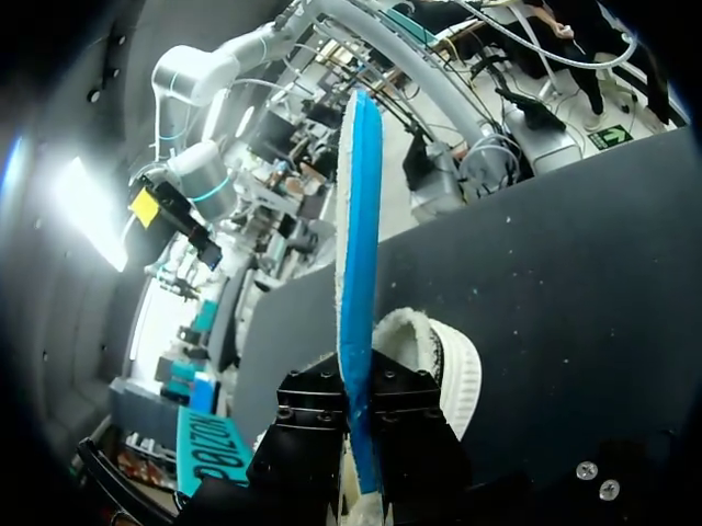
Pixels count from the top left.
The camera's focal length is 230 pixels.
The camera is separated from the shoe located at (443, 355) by 11.4 centimeters.
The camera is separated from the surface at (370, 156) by 6.6 centimeters.
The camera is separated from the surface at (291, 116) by 404.6 centimeters.
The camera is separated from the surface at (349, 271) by 7.1 centimeters.
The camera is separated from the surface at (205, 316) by 241.6 centimeters.
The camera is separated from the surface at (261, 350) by 46.8 centimeters.
